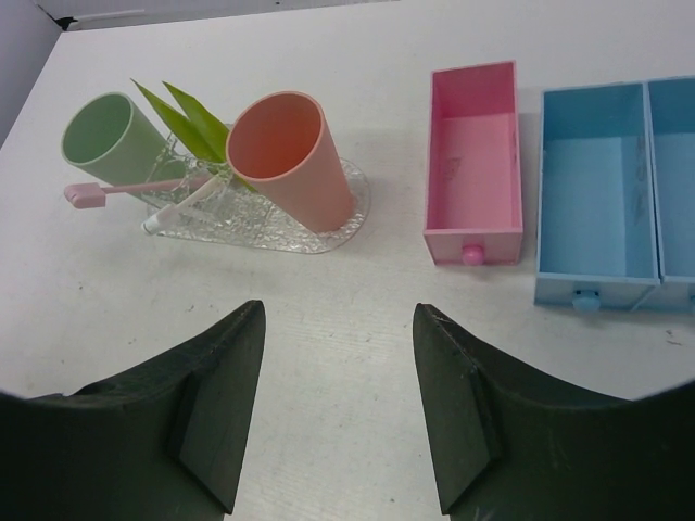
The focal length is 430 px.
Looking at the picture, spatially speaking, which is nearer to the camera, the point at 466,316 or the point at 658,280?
the point at 658,280

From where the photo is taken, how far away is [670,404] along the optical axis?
0.04 metres

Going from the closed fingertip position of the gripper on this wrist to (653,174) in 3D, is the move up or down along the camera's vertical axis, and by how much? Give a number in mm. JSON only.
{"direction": "up", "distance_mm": 79}

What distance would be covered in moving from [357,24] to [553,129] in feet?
0.97

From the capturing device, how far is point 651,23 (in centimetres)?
42.3

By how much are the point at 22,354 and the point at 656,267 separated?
66.0 centimetres

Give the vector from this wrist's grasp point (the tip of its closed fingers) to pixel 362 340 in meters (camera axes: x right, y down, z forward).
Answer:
(0.019, 0.057, 0.248)

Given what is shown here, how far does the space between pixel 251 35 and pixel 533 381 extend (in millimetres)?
646

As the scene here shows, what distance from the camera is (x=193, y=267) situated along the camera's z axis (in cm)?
48.8

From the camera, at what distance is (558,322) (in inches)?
13.85

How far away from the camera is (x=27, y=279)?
0.56 metres

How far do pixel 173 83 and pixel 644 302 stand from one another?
0.63 meters

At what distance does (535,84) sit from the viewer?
1.433 ft

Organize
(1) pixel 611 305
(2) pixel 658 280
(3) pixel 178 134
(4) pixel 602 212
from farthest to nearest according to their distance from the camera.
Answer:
(3) pixel 178 134 → (4) pixel 602 212 → (1) pixel 611 305 → (2) pixel 658 280

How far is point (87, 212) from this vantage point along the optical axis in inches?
22.64

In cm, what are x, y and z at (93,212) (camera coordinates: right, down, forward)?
(-33.8, -6.3, 57.1)

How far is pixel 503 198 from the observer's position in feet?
1.32

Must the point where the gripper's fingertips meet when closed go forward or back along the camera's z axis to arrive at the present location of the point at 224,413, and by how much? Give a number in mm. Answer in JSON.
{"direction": "back", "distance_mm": 49}

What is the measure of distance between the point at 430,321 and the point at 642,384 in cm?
29.2

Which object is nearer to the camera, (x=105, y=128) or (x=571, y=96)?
(x=571, y=96)

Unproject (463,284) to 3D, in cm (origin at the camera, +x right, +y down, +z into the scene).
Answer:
(10.7, 2.4, 38.7)

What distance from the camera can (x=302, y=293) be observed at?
17.07 inches

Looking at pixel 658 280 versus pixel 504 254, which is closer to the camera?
pixel 658 280

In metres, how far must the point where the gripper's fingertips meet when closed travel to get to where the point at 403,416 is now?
0.25

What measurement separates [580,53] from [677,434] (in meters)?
0.51

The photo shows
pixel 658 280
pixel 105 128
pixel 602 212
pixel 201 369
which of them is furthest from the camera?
pixel 105 128

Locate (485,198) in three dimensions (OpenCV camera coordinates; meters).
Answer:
(0.134, -0.058, 0.407)
